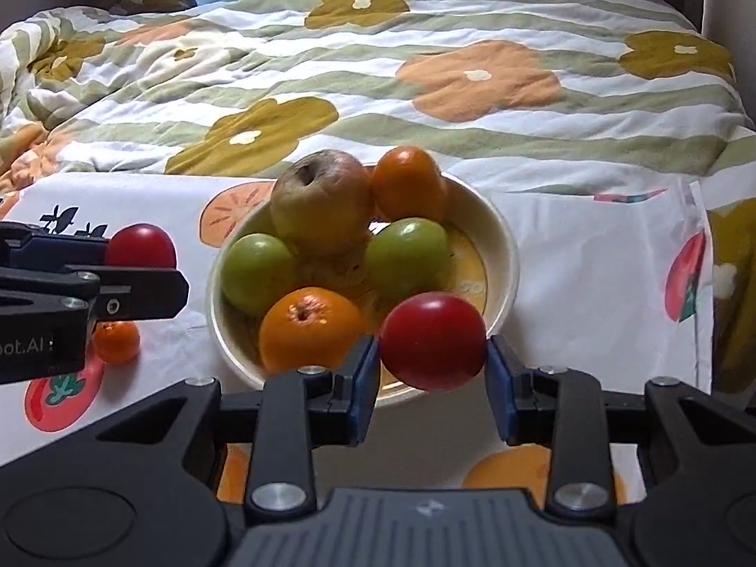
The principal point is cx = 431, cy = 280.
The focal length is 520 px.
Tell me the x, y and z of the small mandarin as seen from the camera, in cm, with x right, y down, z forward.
(-21.1, 7.9, 30.0)
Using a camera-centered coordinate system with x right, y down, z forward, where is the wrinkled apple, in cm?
(-6.6, -1.3, 32.0)
